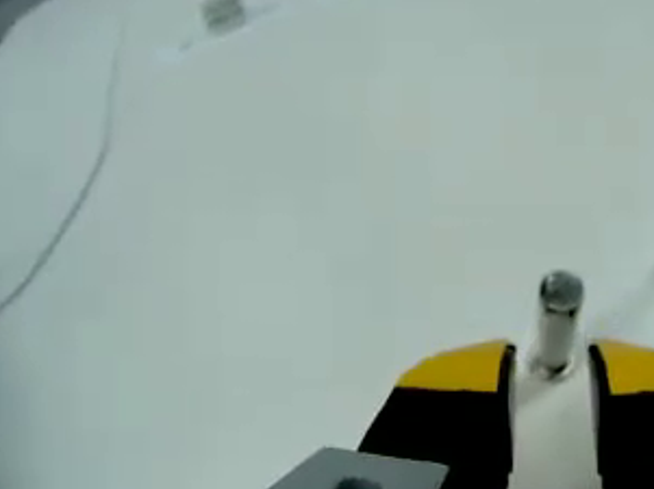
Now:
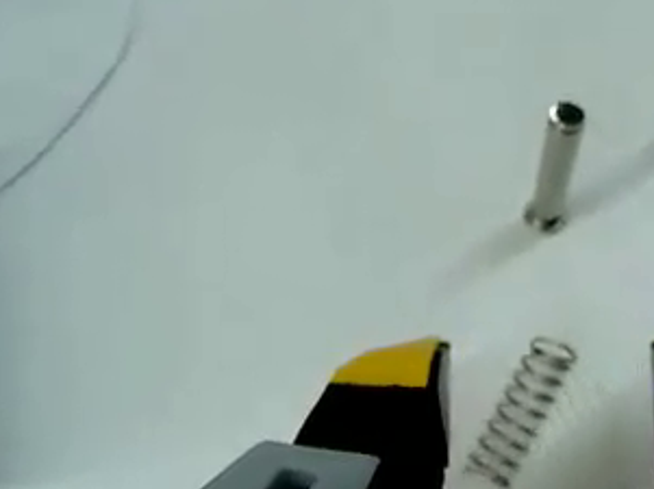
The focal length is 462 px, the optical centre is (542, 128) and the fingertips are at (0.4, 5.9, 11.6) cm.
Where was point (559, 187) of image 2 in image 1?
[562, 345]
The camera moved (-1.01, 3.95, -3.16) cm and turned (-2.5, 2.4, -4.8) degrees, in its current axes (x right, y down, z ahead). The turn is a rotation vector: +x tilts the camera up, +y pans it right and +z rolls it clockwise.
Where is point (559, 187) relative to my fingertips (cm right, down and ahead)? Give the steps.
In image 1: (562, 345)
Lens distortion: too large to triangulate
Estimated depth ≈ 16.1 cm
Right of the camera = (x − centre x) × depth ÷ focal length = (559 − 542) × 16.1 ÷ 462 = 0.6 cm
Down from the camera = (y − centre y) × depth ÷ focal length = (187 − 128) × 16.1 ÷ 462 = 2.1 cm
From the fingertips = (right, down, depth) − fingertips = (0.6, 2.1, 16.1) − (0.4, 5.9, 11.6) = (0.2, -3.8, 4.5) cm
Would closing now pinch that exact spot? no
